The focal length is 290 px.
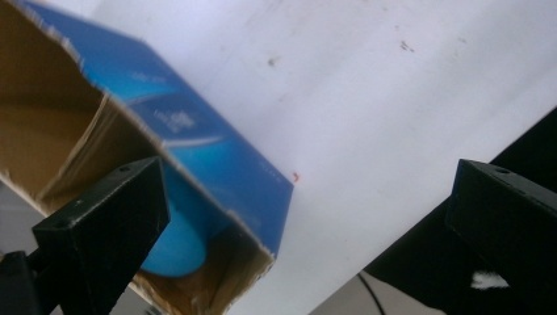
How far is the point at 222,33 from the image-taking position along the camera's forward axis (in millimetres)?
320

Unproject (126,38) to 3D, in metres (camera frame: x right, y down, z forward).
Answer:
(-0.153, -0.120, 0.287)

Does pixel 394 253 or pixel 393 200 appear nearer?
pixel 393 200

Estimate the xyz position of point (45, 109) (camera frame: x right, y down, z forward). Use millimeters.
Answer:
(-220, -45, 267)

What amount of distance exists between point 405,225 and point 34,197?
1.175 ft

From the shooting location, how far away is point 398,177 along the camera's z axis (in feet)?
1.084

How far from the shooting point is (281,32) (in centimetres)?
31.3

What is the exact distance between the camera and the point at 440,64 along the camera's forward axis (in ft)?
0.993

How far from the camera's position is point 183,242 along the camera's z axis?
193mm

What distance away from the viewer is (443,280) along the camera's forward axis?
0.410 metres

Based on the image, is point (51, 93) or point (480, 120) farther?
point (480, 120)

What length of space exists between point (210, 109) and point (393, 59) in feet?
0.684

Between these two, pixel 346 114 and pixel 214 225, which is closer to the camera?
pixel 214 225

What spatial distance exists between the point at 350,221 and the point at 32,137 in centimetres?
32.7

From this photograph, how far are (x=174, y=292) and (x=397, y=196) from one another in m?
0.257

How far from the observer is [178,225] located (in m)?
0.190

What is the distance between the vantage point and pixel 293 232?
1.174 ft

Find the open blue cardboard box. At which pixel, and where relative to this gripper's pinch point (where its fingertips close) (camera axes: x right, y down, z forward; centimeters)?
(217,177), offset (-5.5, 0.9, 9.6)
